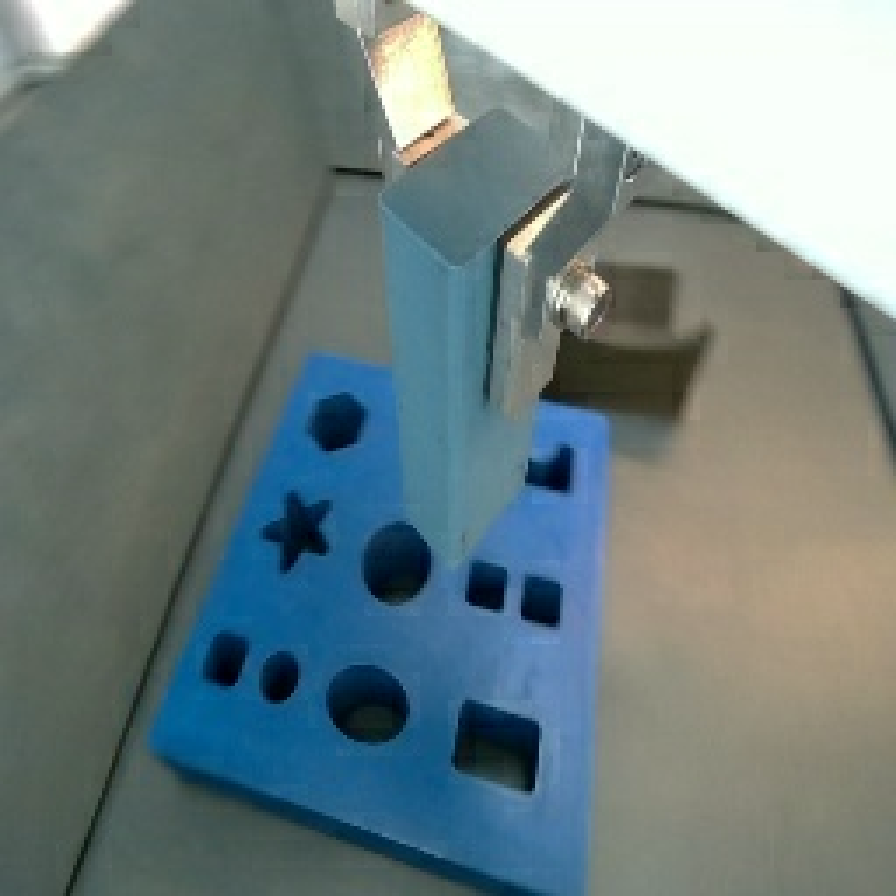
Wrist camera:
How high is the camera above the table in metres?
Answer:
It's 0.343 m up.
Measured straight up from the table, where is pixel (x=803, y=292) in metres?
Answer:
Its height is 0.000 m.
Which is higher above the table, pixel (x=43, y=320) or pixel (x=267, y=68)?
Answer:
It's pixel (x=43, y=320).
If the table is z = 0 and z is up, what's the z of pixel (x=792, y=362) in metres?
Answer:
Its height is 0.000 m.
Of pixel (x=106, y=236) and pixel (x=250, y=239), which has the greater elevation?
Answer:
Pixel (x=106, y=236) is higher.
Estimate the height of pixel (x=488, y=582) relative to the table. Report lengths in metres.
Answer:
It's 0.032 m up.
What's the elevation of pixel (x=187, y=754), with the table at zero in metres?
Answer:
It's 0.050 m up.
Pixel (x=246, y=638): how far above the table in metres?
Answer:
It's 0.049 m up.
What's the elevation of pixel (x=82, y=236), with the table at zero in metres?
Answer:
Its height is 0.122 m.
